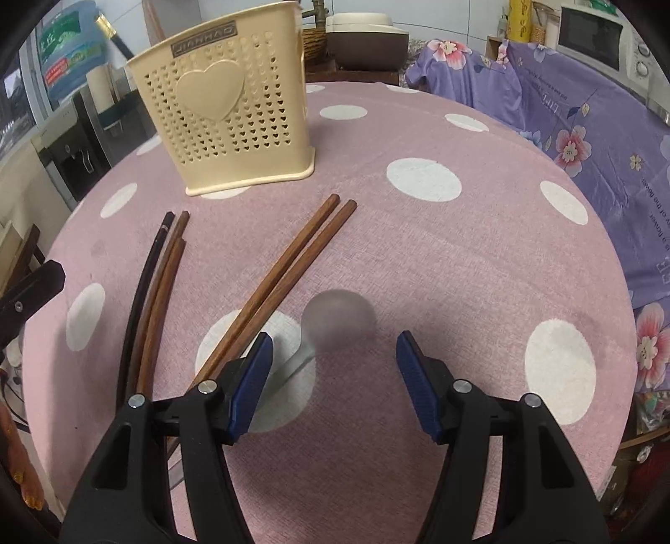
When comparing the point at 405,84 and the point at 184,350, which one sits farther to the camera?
the point at 405,84

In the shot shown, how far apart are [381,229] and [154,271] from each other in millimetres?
176

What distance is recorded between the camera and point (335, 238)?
0.563ft

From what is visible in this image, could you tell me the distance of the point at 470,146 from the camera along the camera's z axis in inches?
9.86

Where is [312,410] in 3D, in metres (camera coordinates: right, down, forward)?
(-0.010, 0.066, 0.109)

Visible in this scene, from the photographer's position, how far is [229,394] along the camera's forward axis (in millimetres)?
70

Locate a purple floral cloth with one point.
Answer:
(586, 125)

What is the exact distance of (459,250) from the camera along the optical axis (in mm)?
159

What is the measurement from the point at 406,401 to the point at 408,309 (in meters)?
0.050

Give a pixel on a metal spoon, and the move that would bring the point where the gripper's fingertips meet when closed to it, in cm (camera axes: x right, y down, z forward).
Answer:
[338, 322], offset (0.1, -0.9, 0.6)

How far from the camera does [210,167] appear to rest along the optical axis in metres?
0.202

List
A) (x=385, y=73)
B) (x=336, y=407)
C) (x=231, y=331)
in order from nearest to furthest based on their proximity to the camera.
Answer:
(x=336, y=407)
(x=231, y=331)
(x=385, y=73)

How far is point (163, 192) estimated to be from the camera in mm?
237

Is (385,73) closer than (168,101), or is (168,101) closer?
(168,101)

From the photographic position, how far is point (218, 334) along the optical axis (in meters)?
0.135

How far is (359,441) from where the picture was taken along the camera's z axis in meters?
0.098

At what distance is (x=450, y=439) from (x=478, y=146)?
1.028ft

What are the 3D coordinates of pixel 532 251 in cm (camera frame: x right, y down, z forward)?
(15.2, -1.5, 15.4)

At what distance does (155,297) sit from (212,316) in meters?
0.056
